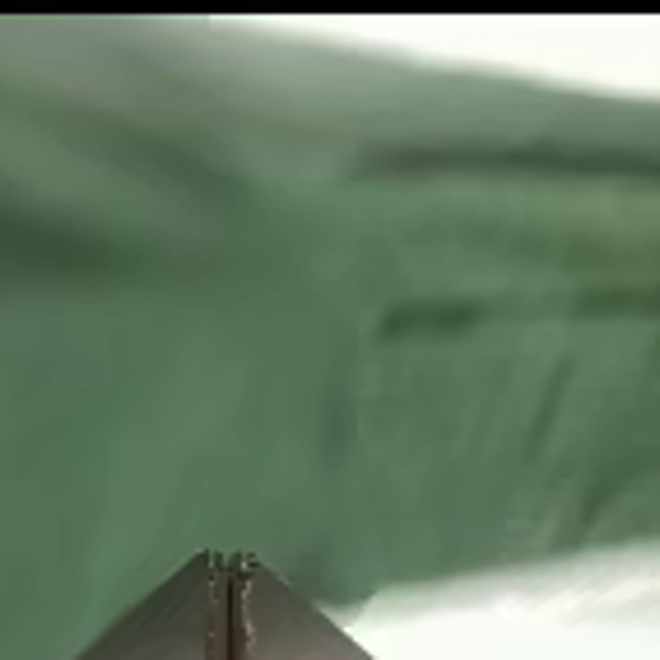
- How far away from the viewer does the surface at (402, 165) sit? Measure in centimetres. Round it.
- 37 cm
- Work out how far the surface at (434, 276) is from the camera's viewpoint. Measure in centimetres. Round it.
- 38 cm
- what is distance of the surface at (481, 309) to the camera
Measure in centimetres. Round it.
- 39 cm
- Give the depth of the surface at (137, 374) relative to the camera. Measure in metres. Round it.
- 0.31 m
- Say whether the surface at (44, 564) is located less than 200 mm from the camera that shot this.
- no
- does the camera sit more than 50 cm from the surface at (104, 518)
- no
